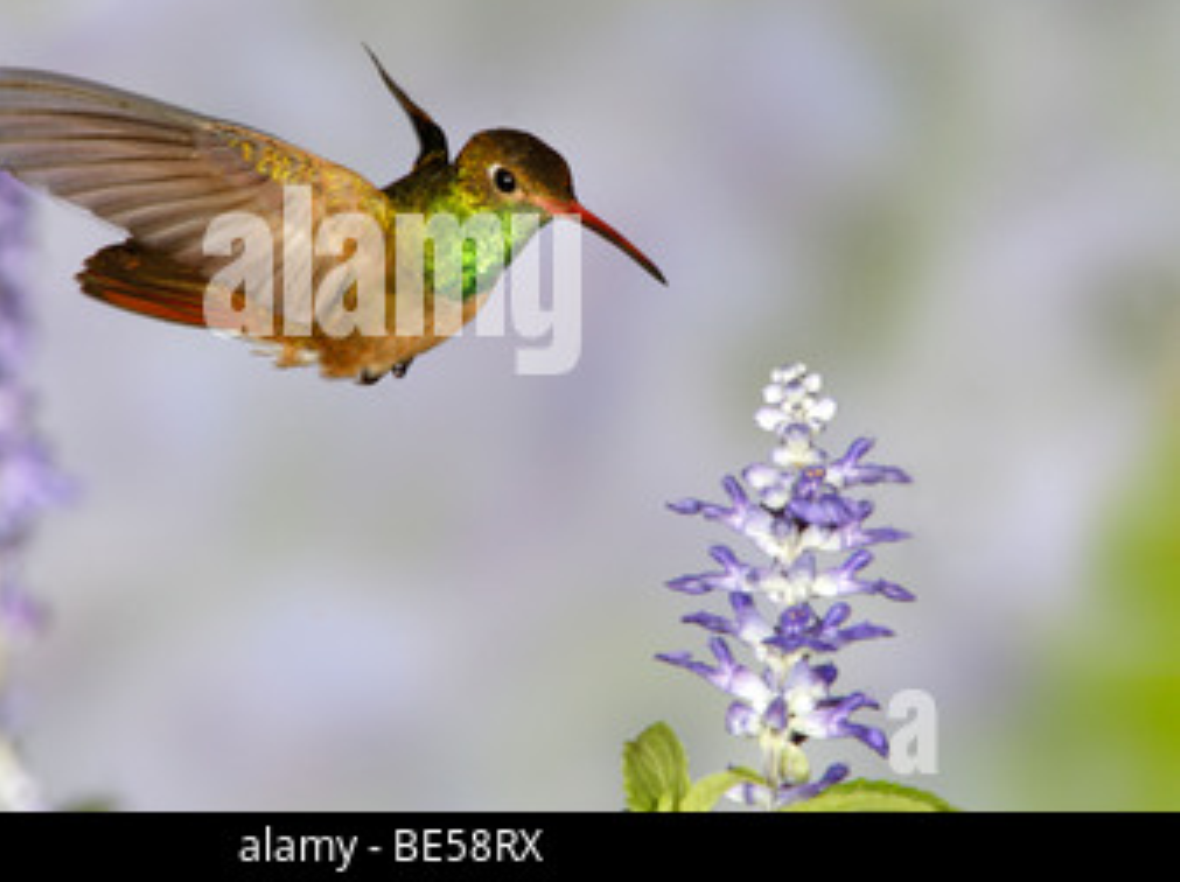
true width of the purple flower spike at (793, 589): 3.3 cm.
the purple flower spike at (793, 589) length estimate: 5.9 cm.
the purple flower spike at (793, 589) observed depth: 44.4 cm.
